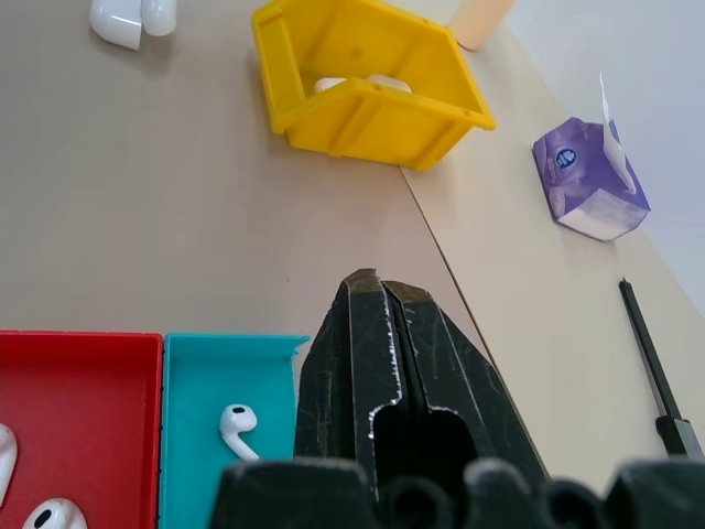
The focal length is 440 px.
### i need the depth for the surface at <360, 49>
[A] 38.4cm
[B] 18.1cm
A

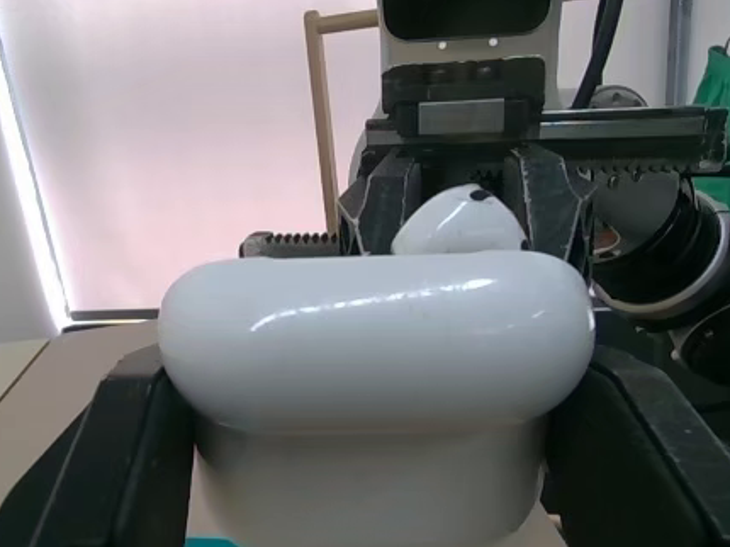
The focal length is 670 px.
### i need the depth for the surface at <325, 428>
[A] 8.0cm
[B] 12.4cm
A

